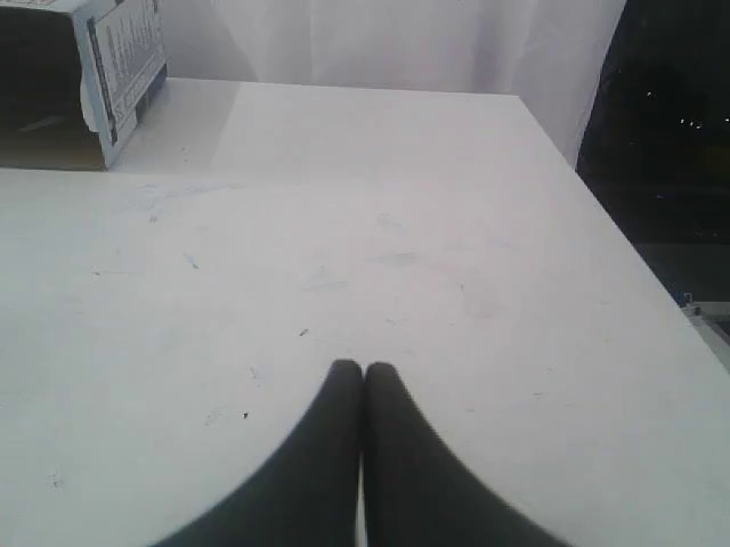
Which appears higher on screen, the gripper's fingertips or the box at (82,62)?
the box at (82,62)
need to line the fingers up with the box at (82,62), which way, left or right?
left
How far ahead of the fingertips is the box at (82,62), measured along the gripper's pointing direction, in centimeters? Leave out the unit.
36.2
